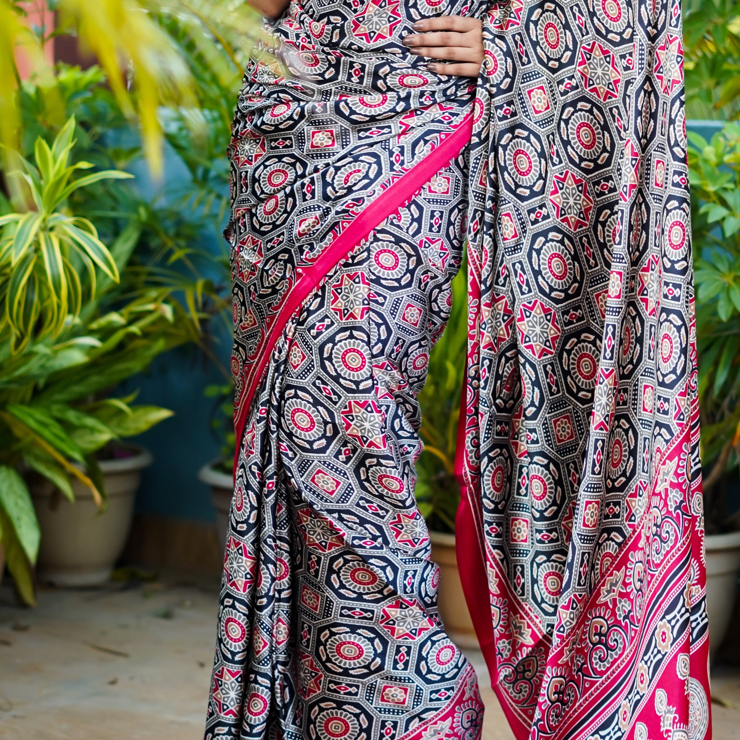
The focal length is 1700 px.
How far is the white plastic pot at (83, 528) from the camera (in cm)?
368.4
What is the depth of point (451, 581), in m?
3.307
